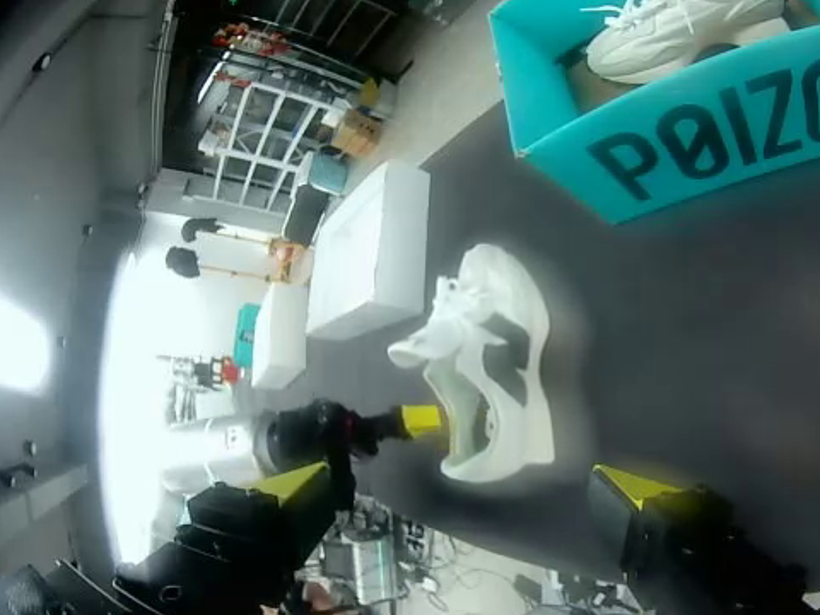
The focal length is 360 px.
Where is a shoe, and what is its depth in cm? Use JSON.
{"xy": [479, 345], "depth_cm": 37.8}
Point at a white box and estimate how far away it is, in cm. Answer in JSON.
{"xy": [371, 243], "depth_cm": 59.1}
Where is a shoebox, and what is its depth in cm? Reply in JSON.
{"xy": [653, 132], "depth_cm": 21.4}
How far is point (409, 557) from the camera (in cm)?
178.8
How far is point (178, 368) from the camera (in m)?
1.319
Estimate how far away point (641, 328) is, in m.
0.327
